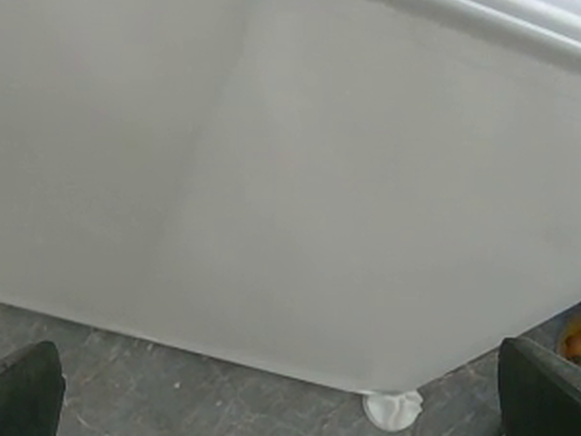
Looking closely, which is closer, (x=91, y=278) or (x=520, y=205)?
(x=520, y=205)

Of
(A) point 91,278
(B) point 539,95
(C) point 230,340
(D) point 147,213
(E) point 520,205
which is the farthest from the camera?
(C) point 230,340

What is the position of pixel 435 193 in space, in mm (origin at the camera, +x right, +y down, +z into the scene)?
(47, -8, 249)

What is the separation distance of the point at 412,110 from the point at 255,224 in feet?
0.30

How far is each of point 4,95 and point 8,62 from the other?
1.7cm

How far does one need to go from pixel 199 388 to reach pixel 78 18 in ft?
0.90

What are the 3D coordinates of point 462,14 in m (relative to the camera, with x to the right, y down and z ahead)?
(0.041, -0.048, 0.181)

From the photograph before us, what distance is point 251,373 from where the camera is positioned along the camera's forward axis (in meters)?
0.44

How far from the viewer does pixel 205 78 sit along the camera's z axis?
0.22 meters

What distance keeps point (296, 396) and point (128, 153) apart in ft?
0.77

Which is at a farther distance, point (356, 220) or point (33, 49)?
point (356, 220)

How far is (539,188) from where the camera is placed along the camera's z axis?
236 millimetres

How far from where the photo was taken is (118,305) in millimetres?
387

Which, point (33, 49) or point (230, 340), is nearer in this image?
point (33, 49)

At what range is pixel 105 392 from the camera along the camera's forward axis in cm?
41.3

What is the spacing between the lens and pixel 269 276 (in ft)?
1.07

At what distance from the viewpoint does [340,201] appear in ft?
0.86

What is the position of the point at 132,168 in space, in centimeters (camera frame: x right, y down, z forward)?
(-5.6, -1.7, 26.6)

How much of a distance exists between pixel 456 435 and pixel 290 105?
314 millimetres

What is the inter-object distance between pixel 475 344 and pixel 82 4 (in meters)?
0.24

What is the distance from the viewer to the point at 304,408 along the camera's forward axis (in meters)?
0.44

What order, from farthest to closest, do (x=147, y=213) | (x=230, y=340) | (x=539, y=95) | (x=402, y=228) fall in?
(x=230, y=340)
(x=147, y=213)
(x=402, y=228)
(x=539, y=95)

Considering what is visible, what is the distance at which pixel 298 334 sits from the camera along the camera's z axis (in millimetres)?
382
